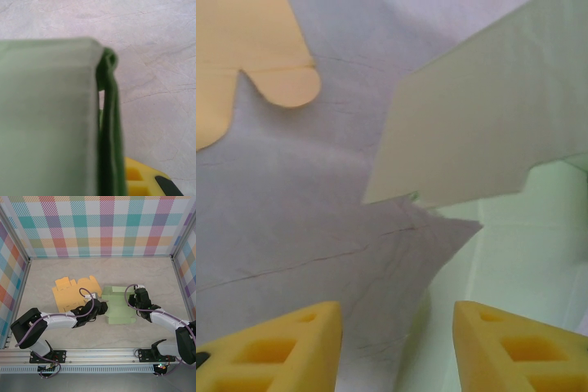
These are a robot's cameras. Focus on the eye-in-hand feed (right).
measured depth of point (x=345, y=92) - 197 mm.
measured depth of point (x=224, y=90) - 155 mm.
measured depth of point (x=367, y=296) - 172 mm.
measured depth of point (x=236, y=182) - 149 mm.
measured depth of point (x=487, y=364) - 63 mm.
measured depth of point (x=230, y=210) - 144 mm.
